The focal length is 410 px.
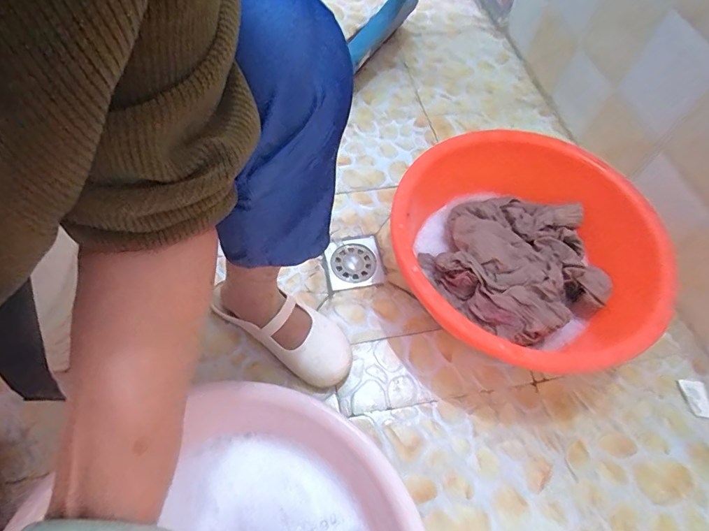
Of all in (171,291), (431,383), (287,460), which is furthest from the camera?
(431,383)

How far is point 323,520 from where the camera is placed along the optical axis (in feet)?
1.559

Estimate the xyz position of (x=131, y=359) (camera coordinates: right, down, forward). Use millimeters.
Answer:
(-126, 53, 234)

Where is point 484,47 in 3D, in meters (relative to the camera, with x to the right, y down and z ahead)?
(0.325, -0.545, 1.030)

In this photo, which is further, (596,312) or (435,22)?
(435,22)

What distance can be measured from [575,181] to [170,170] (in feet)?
2.260

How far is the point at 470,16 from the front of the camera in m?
1.147

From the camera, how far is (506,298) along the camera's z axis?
0.632 m

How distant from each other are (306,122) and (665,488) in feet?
2.188

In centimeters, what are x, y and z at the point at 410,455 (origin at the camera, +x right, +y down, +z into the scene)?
(7.7, 26.4, 57.2)

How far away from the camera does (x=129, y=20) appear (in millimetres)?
195

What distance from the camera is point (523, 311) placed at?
2.058 ft

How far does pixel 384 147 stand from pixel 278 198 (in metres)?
0.574

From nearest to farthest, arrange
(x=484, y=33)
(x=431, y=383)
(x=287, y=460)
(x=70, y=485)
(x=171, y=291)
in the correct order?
(x=70, y=485)
(x=171, y=291)
(x=287, y=460)
(x=431, y=383)
(x=484, y=33)

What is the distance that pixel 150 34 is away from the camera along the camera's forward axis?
0.200 m

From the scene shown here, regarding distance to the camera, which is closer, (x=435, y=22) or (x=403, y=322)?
(x=403, y=322)

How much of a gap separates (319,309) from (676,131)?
25.74 inches

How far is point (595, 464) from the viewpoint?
0.575 metres

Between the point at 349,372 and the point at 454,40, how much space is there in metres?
0.904

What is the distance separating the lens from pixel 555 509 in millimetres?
543

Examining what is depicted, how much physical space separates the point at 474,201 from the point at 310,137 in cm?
51.6

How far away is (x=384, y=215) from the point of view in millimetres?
789
